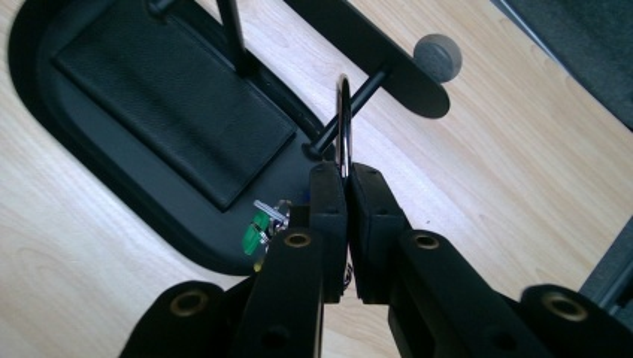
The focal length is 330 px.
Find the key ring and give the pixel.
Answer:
[344, 124]

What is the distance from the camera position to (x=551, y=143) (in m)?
0.322

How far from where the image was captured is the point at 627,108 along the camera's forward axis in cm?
106.6

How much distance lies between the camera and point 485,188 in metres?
0.311

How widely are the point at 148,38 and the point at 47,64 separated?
87 mm

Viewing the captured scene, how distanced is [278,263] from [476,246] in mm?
291

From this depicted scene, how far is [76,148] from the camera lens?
27.3cm

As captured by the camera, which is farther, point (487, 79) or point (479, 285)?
point (487, 79)

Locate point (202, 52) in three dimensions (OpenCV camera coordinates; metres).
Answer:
(-0.102, -0.113, 0.289)

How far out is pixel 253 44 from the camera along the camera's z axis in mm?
297

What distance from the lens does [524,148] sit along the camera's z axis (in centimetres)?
31.8

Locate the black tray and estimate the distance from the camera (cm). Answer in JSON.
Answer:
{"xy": [103, 152], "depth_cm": 27.5}

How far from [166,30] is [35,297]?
249mm

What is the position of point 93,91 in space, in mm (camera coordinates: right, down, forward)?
(-192, -75, 278)

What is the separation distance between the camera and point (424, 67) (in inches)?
12.39

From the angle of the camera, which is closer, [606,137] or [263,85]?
[263,85]

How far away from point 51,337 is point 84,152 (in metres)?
0.152

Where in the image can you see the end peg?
(356, 108)

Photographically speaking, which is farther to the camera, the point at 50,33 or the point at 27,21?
the point at 50,33

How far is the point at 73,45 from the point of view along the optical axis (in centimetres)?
27.9
